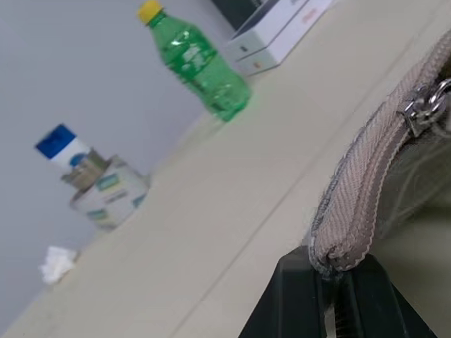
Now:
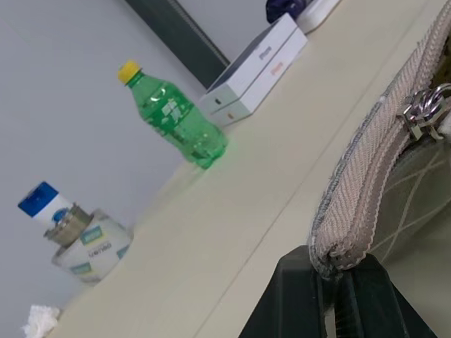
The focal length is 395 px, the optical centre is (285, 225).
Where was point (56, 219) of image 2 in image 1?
[73, 163]
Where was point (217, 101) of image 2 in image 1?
[243, 48]
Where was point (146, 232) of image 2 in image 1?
[163, 182]
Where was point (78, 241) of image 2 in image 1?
[95, 187]
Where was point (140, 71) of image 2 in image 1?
[162, 11]
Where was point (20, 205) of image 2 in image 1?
[37, 146]
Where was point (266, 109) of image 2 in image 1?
[294, 60]
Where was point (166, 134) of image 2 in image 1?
[187, 82]
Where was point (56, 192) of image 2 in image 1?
[73, 136]
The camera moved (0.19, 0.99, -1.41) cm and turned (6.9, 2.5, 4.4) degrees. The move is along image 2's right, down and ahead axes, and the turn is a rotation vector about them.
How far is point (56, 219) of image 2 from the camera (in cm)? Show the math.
Same point in image 1: (73, 163)
Lens distortion: small
With the camera's turn undone = (73, 163) rotated by (-6.9, -2.5, -4.4) degrees = (50, 227)
Parallax in y = 227 - 219 = 8 px, too small to triangulate
Depth ~ 47.7 cm
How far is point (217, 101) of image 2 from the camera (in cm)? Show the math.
Same point in image 1: (243, 48)
Lens distortion: small
With the camera's turn undone = (243, 48) rotated by (-6.9, -2.5, -4.4) degrees = (217, 106)
Parallax in y = 106 - 101 = 5 px, too small to triangulate
Depth ~ 54.9 cm
